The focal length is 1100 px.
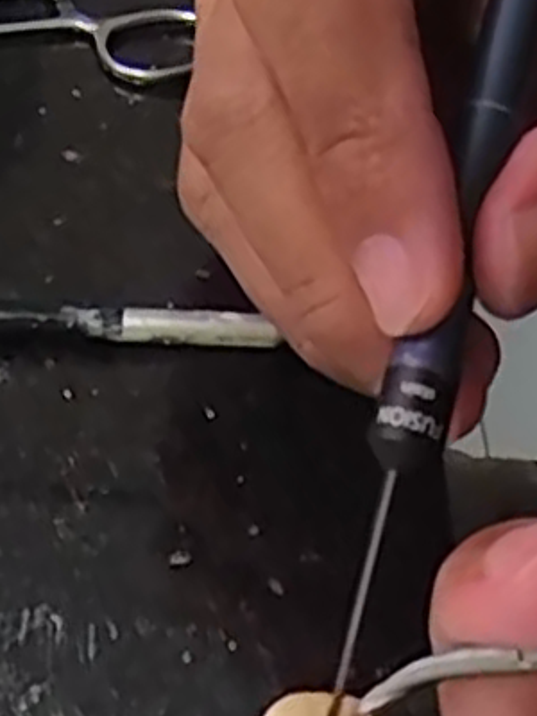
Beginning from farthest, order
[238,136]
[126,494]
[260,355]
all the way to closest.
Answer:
[260,355], [126,494], [238,136]

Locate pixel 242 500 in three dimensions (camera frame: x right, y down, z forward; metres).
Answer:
(-0.004, 0.021, 0.171)

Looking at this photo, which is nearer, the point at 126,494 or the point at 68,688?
the point at 68,688

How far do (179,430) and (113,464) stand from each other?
0.013 m

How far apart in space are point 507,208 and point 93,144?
0.117 meters

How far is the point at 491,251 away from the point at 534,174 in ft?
0.037

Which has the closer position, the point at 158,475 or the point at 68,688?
the point at 68,688

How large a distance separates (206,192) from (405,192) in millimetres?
39

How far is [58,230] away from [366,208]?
9.4cm

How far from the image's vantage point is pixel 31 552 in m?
0.160

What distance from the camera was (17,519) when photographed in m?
0.163

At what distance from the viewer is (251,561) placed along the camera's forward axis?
164 mm

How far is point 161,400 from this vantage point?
0.597ft

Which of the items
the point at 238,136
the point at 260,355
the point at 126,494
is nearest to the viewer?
the point at 238,136

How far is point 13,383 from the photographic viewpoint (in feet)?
0.591

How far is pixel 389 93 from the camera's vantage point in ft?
0.408

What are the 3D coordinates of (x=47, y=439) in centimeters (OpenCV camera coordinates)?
(-3.5, 1.3, 17.4)

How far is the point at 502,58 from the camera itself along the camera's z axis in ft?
0.470

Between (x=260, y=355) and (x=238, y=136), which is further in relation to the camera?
(x=260, y=355)

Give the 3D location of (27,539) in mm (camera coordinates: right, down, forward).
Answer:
(-35, 26, 161)

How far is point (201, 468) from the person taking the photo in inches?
6.85

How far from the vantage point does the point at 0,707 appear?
14.5cm

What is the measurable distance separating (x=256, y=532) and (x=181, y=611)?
17 mm
